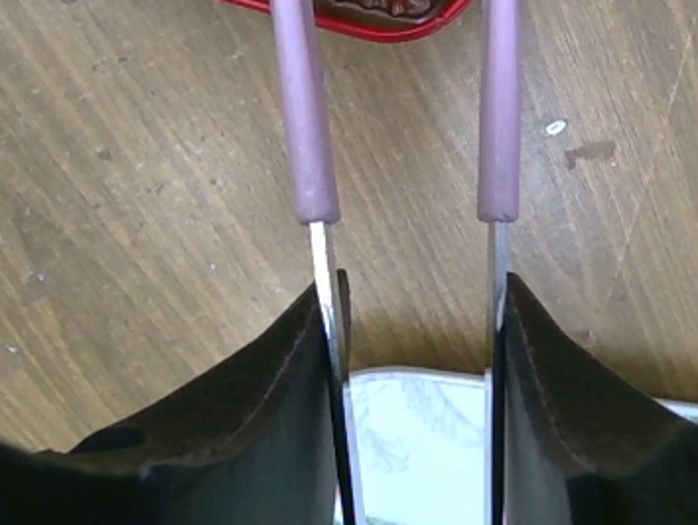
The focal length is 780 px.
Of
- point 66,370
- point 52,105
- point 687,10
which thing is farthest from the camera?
point 66,370

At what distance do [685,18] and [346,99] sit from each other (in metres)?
0.101

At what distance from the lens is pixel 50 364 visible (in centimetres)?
26.3

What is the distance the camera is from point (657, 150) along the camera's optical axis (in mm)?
225

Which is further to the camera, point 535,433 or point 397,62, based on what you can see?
point 397,62

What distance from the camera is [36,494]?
0.153ft

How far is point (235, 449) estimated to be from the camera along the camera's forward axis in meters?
0.075

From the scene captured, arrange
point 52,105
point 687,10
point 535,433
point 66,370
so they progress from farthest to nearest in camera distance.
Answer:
point 66,370 > point 52,105 > point 687,10 > point 535,433

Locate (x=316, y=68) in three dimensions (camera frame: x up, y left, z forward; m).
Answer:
(0.028, 0.005, 0.112)

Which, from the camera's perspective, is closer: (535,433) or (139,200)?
(535,433)

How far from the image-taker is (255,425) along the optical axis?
0.084m

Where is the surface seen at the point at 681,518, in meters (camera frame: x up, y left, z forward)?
(-0.013, -0.017, 0.039)

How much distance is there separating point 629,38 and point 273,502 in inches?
6.95

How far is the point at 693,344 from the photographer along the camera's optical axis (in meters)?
0.252

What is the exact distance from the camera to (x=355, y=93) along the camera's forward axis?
0.729 feet

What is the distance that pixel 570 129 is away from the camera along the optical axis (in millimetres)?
223

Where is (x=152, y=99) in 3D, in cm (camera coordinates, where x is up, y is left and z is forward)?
(4.7, 5.5, 22.6)

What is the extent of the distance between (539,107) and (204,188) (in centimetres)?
10.2

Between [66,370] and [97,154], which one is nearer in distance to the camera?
[97,154]

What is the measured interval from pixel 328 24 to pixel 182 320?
0.126 meters

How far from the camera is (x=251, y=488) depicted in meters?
0.079

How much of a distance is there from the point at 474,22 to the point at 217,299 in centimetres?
11.6

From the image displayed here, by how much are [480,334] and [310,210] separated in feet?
0.499
